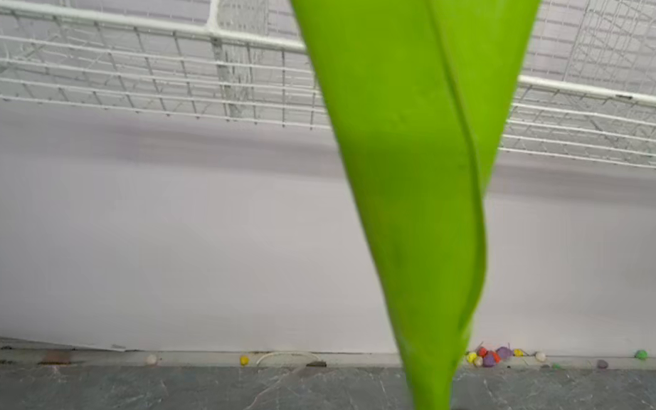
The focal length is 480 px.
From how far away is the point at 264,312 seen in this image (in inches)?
18.78

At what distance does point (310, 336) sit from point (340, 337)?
0.03 metres

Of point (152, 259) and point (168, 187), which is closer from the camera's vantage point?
point (168, 187)

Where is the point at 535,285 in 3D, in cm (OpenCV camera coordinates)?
(21.1, 7.7, 46.1)

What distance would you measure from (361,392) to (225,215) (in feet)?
0.61

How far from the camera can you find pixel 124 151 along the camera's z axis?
41.0cm

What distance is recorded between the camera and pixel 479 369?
1.505 ft

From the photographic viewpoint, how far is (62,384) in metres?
0.44

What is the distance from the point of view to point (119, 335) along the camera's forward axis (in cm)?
49.2

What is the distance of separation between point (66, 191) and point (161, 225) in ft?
0.24

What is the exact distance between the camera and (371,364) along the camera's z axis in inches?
18.32

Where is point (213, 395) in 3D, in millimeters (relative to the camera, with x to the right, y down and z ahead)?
(-89, 145, 433)

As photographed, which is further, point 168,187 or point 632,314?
point 632,314

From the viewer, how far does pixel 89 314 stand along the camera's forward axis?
1.589 feet

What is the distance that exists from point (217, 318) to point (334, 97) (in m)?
0.45

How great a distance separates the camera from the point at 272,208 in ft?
1.41

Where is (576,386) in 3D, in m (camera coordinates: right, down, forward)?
(0.242, 0.165, 0.442)

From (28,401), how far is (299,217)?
0.24 meters

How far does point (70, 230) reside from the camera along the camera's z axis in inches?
17.47

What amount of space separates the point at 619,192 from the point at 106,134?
0.44m

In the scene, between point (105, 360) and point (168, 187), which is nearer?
point (168, 187)
